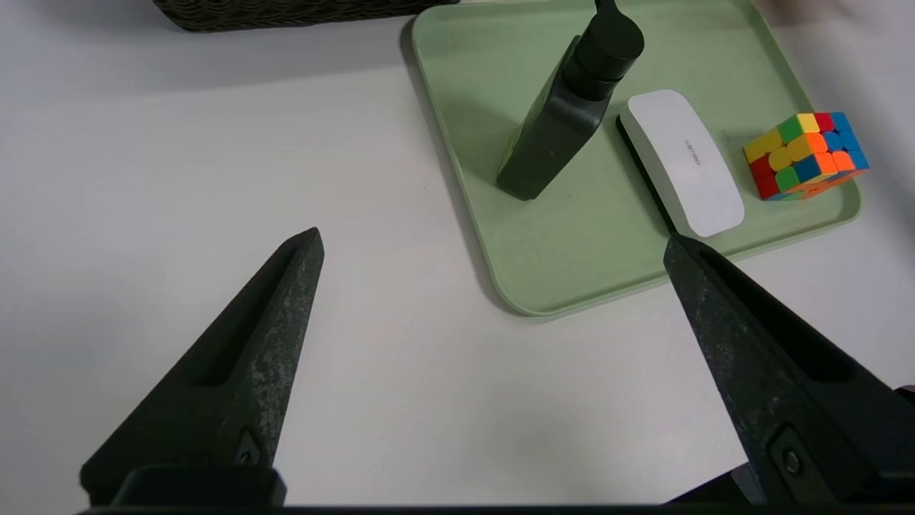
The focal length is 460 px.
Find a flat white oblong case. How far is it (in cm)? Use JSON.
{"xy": [680, 159], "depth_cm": 36.0}
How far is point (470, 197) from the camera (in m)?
0.330
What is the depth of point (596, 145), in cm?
38.5
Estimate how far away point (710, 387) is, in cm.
34.2
